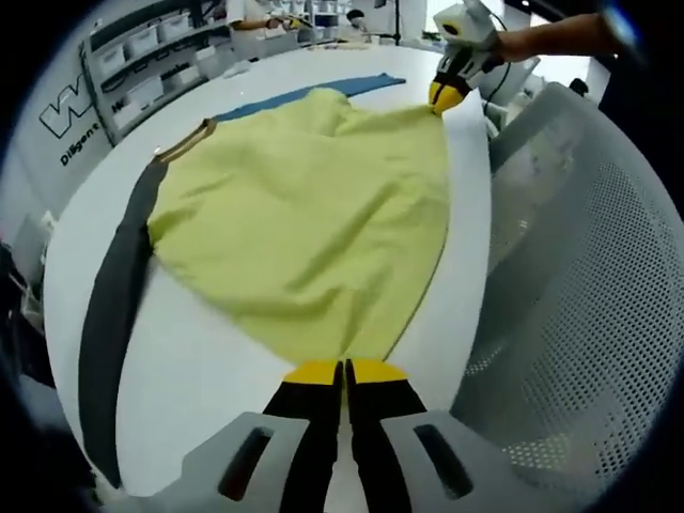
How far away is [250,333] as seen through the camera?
0.428ft

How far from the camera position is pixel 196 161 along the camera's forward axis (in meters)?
0.236

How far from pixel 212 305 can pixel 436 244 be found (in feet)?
0.568

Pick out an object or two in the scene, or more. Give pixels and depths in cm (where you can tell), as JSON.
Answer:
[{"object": "grey mesh chair", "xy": [577, 289]}, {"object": "white table", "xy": [204, 353], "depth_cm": 12.2}]

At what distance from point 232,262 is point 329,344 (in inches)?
3.67

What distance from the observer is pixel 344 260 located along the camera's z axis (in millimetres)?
154

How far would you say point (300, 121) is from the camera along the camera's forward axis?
263mm

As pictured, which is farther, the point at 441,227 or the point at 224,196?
the point at 224,196

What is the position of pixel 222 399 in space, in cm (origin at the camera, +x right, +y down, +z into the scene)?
(-7.8, 9.1, 10.7)

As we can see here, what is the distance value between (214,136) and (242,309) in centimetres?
29.5

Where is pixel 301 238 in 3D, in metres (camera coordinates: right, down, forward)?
(-0.031, -0.012, 0.159)

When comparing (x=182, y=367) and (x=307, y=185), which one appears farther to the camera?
(x=307, y=185)

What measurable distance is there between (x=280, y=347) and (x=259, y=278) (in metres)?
0.048

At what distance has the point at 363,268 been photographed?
0.489ft

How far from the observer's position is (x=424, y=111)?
25.8 centimetres

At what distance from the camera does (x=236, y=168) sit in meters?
0.214

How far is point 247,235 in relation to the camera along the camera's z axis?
0.167 metres

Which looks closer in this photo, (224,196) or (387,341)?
(387,341)
